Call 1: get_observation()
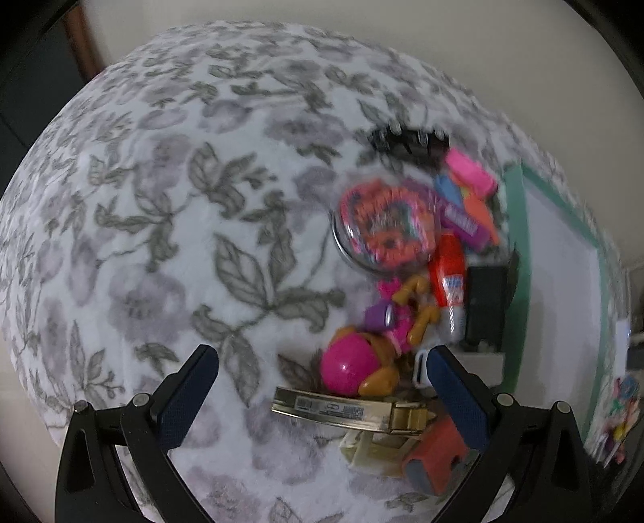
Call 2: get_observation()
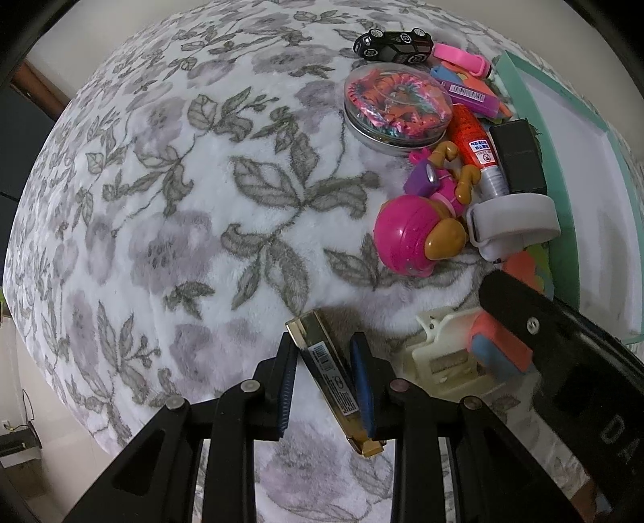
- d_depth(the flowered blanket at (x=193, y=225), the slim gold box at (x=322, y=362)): 30 millimeters.
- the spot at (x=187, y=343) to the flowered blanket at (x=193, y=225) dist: 71 millimeters.
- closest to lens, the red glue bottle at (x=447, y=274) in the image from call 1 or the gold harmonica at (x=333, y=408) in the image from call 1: The gold harmonica.
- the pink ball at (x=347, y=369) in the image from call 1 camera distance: 112 millimeters.
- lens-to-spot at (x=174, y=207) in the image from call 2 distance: 138 millimeters.
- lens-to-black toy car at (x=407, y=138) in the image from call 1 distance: 165 millimeters.
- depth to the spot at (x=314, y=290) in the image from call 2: 127 millimeters.
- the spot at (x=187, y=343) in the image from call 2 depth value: 126 millimeters.
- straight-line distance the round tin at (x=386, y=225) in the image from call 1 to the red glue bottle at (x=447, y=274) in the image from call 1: 53 millimeters.
